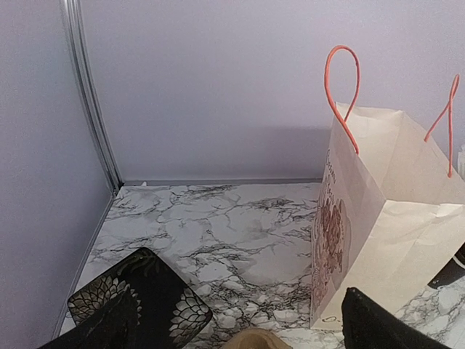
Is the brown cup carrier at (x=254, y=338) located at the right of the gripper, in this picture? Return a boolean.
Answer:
True
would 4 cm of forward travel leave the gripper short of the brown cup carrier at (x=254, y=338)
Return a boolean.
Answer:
True
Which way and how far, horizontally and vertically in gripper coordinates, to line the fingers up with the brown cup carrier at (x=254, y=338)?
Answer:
2.2 cm to the right, then 22.2 cm down
